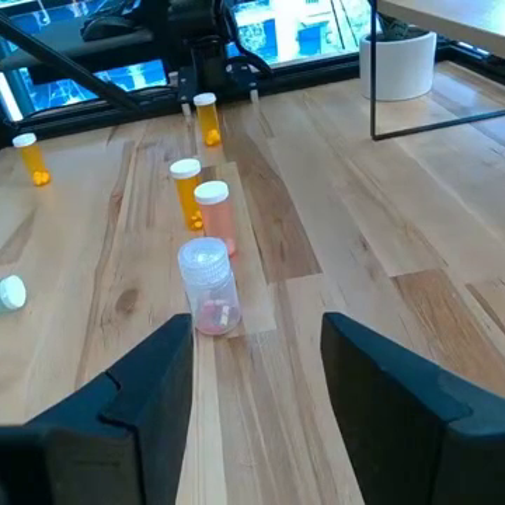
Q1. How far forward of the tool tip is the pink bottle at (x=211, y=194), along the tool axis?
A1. 9.6 in

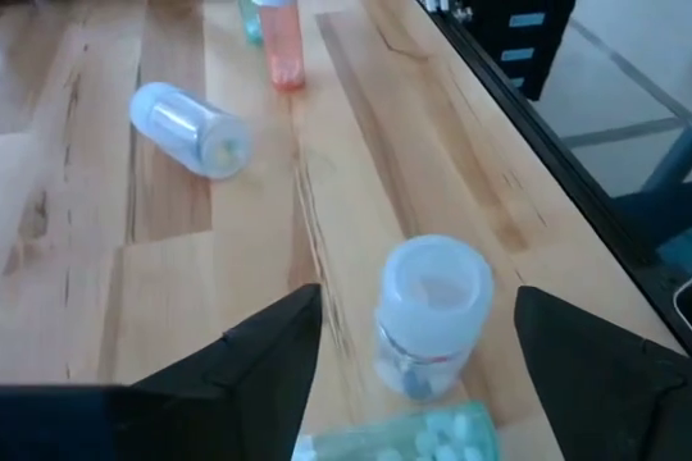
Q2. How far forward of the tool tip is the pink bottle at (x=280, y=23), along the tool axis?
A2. 6.5 in

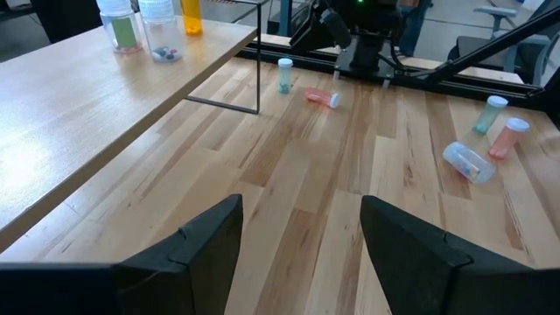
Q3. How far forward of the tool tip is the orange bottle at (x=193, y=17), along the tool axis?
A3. 12.1 in

